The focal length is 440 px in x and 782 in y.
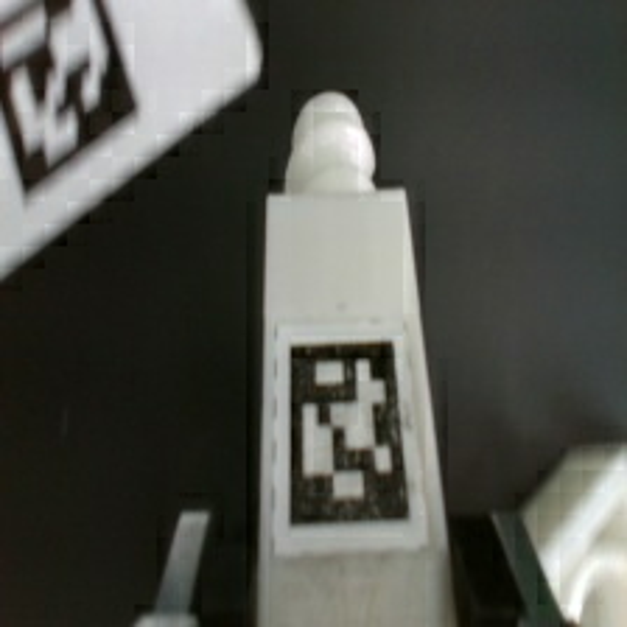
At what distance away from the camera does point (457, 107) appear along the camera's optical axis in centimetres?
19.4

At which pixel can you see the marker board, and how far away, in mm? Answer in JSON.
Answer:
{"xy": [85, 99], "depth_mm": 178}

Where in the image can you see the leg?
[342,365]

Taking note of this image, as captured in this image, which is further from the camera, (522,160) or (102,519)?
(522,160)

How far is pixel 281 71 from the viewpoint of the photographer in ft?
0.619

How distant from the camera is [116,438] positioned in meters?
0.164

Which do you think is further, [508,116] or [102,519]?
[508,116]

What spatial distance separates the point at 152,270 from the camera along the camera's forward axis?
0.173 m

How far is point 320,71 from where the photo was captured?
190 millimetres

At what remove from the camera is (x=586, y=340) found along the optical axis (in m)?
0.185

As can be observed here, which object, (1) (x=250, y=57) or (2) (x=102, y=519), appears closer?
(2) (x=102, y=519)

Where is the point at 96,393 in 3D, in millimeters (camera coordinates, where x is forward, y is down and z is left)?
(165, 18, 83)

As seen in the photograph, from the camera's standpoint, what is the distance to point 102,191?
174 mm

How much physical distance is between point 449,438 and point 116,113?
0.152 meters

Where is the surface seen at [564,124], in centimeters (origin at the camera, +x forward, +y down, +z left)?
(19.8, -4.6, -11.0)

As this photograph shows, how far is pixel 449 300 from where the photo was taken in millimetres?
182

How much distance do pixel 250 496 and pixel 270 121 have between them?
8.6 centimetres

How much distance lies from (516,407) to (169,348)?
138mm
